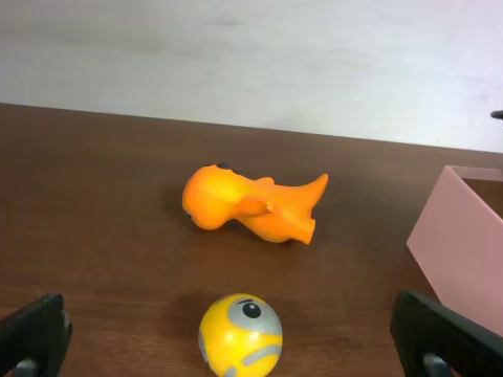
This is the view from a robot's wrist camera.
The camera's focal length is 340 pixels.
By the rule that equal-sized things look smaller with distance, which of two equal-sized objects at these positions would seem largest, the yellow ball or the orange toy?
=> the yellow ball
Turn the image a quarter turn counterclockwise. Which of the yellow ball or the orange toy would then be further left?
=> the orange toy
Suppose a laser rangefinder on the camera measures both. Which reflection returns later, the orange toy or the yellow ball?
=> the orange toy
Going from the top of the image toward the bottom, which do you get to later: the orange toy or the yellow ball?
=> the yellow ball
